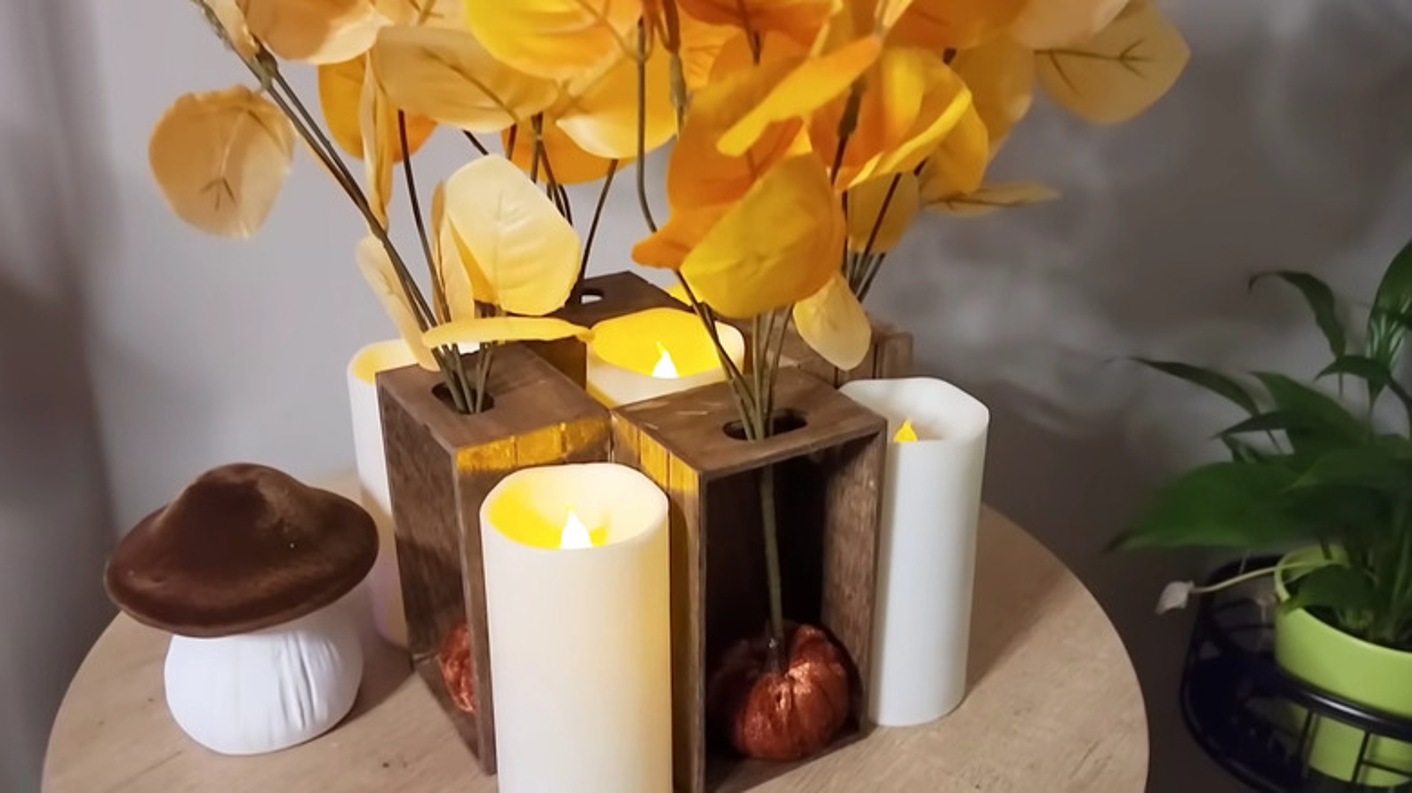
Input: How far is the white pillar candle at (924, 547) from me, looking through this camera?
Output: Approx. 92.7 cm
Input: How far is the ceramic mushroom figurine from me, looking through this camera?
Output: Approx. 89.2 cm
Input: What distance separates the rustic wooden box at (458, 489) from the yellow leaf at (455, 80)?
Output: Approx. 17.1 cm
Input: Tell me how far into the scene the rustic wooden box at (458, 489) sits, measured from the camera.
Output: Approx. 86.7 cm
